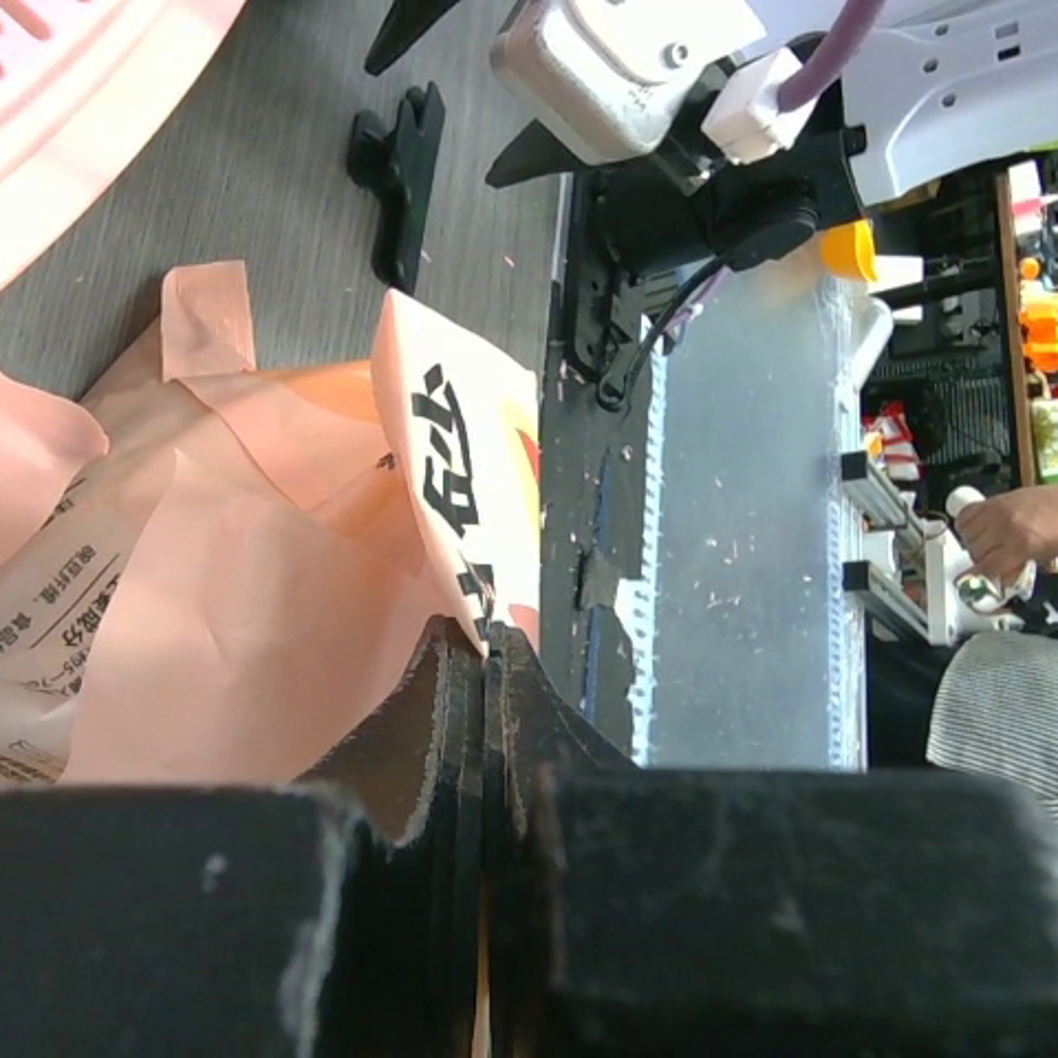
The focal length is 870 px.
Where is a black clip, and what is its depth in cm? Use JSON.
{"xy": [391, 164], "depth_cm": 34.6}
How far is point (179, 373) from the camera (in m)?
0.245
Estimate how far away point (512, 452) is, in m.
0.156
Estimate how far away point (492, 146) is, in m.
0.431
